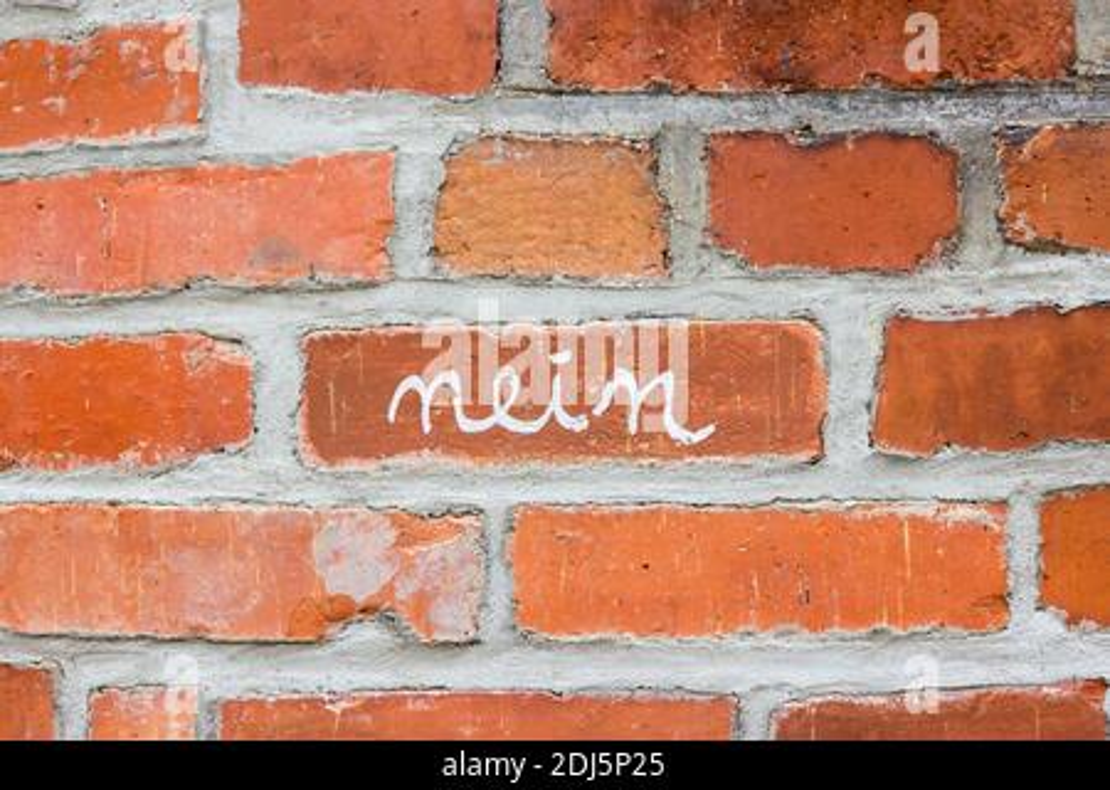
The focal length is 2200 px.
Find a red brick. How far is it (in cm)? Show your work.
Pixel: (716, 386)
Edges: (307, 396), (825, 391)
Size in the image = √((825 - 307)² + (396 - 391)²) = 518 px
Physical size ≈ 23.8 cm
Depth = focal length × physical size / size in the image = 2200 × 23.8 / 518 = 101.1 cm
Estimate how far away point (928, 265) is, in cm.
100.6
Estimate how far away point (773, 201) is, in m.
1.01
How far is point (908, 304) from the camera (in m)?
1.01
